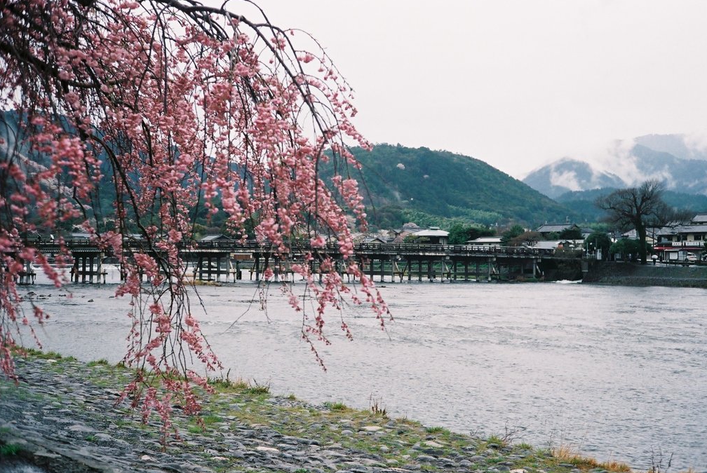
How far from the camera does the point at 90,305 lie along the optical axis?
104ft

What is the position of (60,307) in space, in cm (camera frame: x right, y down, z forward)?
(-1385, 335, 3006)

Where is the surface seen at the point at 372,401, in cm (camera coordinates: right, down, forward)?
(36, 316, 1218)

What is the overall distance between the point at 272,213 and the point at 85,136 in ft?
4.98

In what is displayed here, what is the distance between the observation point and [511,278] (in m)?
79.0

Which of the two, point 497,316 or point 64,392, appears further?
point 497,316

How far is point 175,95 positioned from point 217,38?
0.58 metres

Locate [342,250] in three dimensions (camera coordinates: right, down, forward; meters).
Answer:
(-0.08, 0.10, 4.47)

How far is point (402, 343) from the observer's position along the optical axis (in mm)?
21051

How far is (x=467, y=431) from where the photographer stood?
10215mm

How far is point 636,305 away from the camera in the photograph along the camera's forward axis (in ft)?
128

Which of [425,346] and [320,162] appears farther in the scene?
[425,346]

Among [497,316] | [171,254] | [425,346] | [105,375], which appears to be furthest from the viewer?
[497,316]

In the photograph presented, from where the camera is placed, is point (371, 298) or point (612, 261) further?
point (612, 261)

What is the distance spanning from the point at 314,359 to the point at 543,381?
5.90 meters

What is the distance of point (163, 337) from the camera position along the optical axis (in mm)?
4761

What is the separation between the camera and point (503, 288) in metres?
59.8

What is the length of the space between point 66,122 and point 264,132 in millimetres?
1761

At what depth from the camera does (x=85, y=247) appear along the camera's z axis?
5307 cm

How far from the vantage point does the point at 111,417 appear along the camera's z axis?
26.0 ft

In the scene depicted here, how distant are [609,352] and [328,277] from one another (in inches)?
702

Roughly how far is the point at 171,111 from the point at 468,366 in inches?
530

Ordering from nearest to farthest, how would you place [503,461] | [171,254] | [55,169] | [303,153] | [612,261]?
[55,169]
[303,153]
[171,254]
[503,461]
[612,261]
